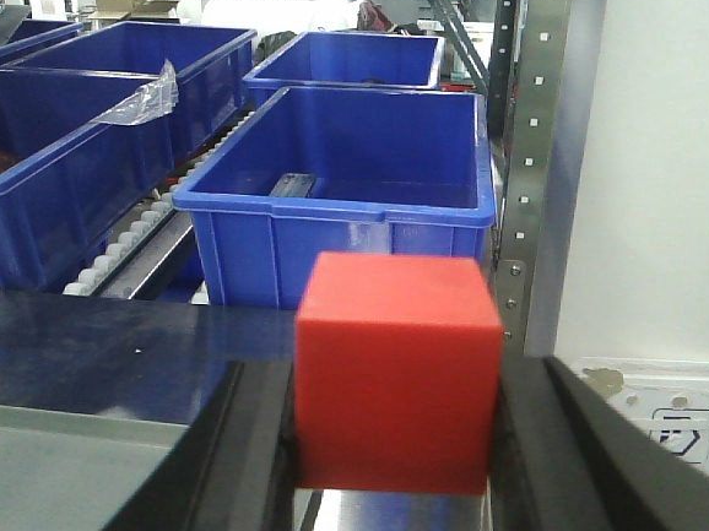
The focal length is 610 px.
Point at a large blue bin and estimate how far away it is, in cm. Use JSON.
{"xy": [85, 171], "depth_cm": 83.1}
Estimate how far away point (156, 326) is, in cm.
64.7
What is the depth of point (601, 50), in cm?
75.9
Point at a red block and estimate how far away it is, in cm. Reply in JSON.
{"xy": [400, 332], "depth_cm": 9.3}
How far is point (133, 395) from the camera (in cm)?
54.3
